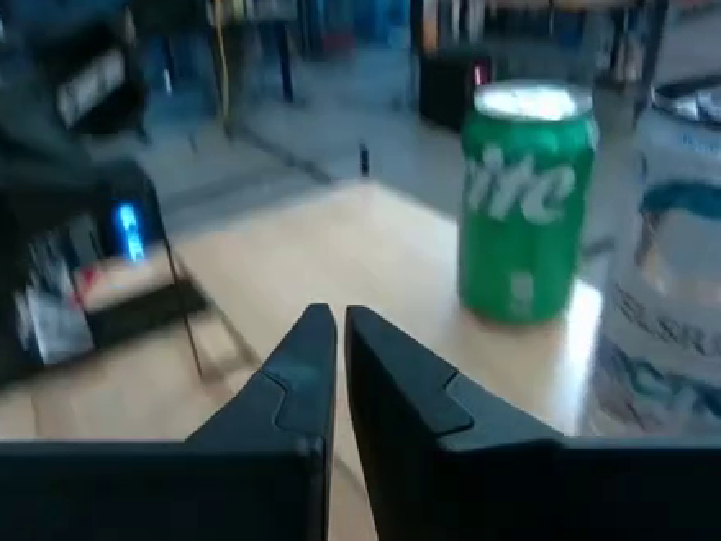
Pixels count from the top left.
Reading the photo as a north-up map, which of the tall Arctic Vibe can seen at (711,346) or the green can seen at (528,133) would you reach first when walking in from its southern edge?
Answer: The tall Arctic Vibe can
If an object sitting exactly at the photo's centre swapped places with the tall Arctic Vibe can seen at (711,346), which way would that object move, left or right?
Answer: Right
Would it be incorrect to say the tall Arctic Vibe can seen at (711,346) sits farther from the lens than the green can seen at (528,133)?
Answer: Yes
